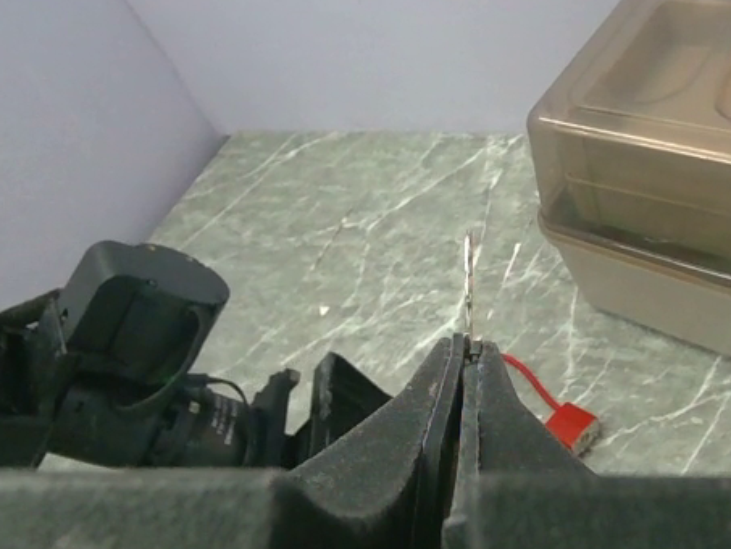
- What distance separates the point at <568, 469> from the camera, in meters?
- The point at <568, 469> sits about 0.078 m away.
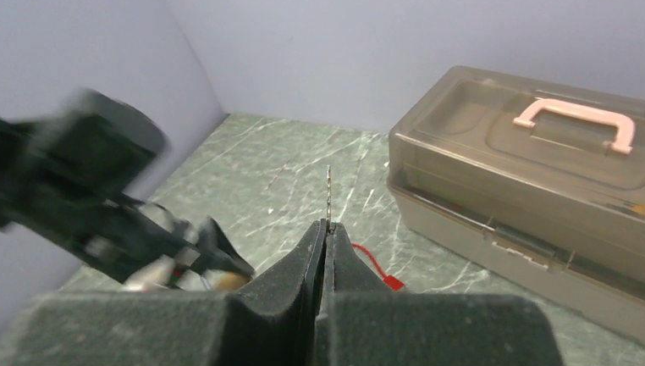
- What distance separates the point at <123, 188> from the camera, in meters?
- The point at <123, 188> sits about 0.289 m away.
